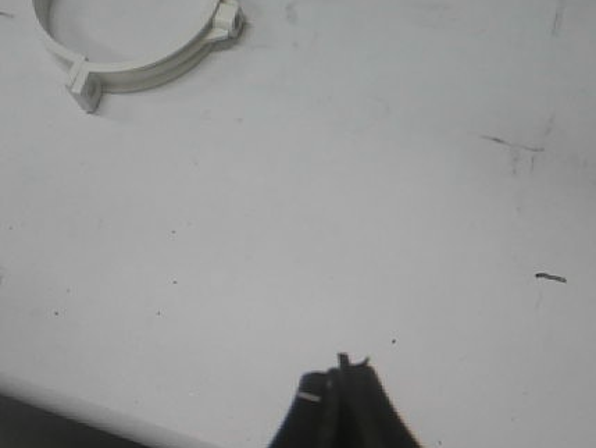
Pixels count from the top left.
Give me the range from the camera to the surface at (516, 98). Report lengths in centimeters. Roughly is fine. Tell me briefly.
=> The distance between the lens and the surface at (516, 98) is 39 centimeters.
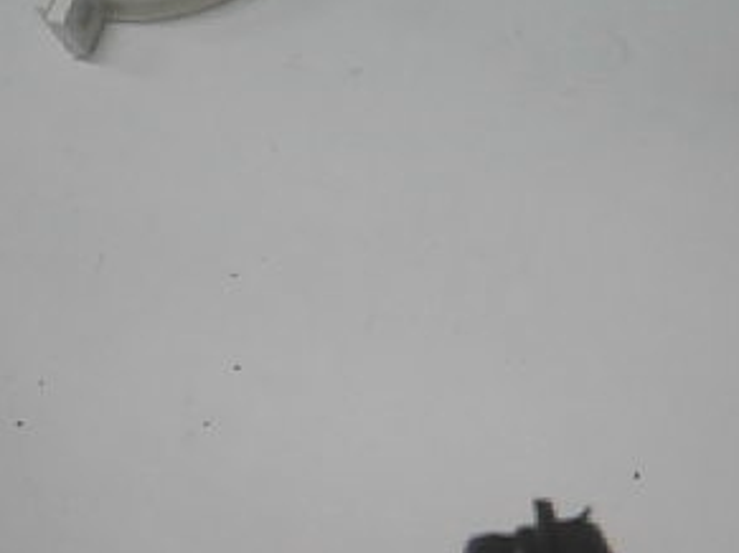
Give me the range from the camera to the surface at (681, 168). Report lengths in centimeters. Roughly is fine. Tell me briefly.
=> The distance between the lens and the surface at (681, 168) is 37 centimeters.
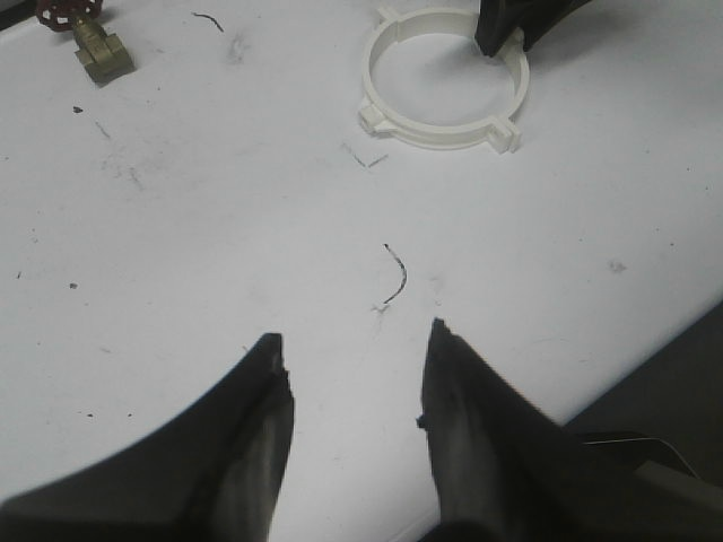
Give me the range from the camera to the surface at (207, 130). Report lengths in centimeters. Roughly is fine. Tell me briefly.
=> The distance between the lens and the surface at (207, 130) is 41 centimeters.
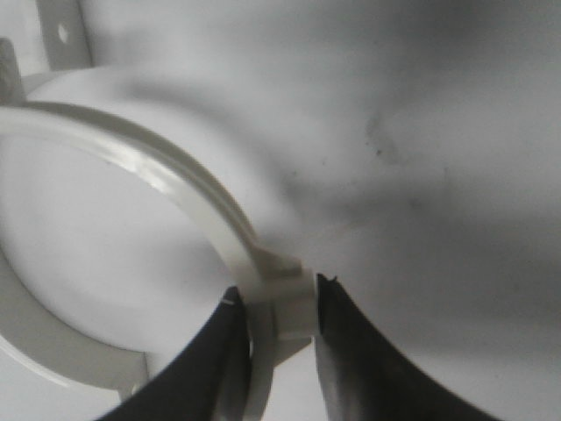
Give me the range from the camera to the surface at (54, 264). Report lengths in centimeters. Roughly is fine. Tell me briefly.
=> The distance between the lens and the surface at (54, 264) is 17 centimeters.
